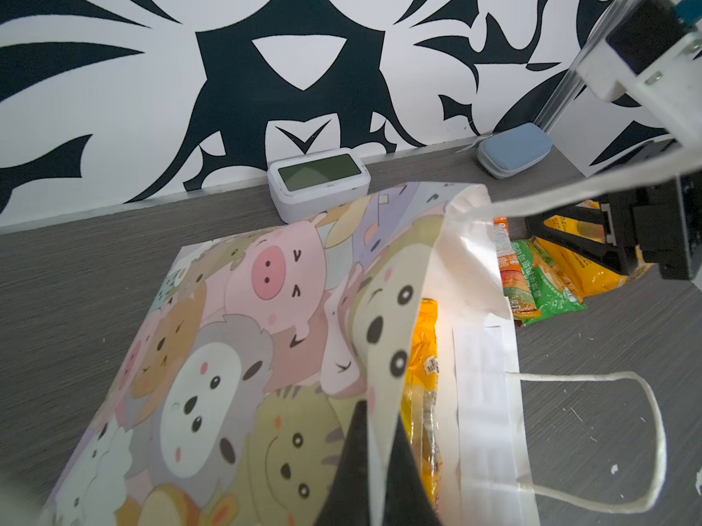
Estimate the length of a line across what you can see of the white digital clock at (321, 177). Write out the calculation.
Real size ≈ 13.8 cm
Opposite edges: (271, 197), (361, 162)
Size in the image = √((361 − 271)² + (197 − 162)²) = 97 px
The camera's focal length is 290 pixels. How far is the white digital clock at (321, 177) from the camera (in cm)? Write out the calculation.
Distance = focal length × real size / size in the image = 290 × 13.8 / 97 = 41.3 cm
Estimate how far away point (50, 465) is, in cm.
24.2
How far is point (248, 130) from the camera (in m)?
0.410
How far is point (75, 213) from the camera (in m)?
0.381
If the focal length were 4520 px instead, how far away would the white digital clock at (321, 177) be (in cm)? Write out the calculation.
Distance = focal length × real size / size in the image = 4520 × 13.8 / 97 = 643.1 cm
